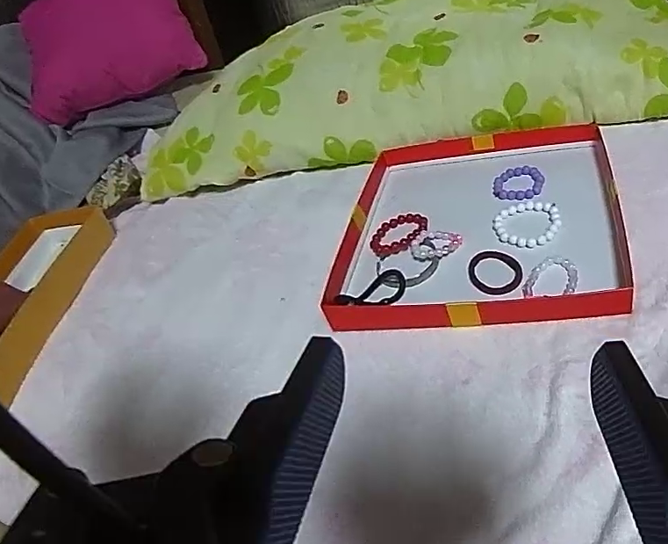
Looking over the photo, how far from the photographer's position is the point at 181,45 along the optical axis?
0.962 m

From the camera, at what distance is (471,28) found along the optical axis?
2.135ft

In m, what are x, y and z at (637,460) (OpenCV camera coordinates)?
(0.052, 0.036, 0.081)

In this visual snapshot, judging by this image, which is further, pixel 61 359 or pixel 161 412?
pixel 61 359

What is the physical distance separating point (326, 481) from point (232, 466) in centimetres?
32.6

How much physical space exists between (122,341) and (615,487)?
519mm

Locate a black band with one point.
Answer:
[495,272]

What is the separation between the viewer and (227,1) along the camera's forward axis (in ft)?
3.848

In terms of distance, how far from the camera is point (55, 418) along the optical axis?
0.536 m

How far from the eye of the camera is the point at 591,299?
1.258 ft

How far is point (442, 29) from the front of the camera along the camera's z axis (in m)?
0.677

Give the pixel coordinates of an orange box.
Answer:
[24,283]

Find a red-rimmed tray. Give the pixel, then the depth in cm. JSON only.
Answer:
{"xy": [477, 314], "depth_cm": 42.4}

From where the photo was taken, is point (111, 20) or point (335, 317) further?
point (111, 20)

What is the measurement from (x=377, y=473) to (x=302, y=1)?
115.5 cm

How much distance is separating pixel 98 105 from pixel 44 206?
23.3 centimetres

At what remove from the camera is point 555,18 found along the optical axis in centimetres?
59.9

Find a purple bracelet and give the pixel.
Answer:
(520,182)

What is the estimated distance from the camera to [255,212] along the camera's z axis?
70.4 centimetres

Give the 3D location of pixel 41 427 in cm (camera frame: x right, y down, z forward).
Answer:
(-34.2, 18.1, 53.5)

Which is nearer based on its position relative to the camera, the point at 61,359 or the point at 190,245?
the point at 61,359
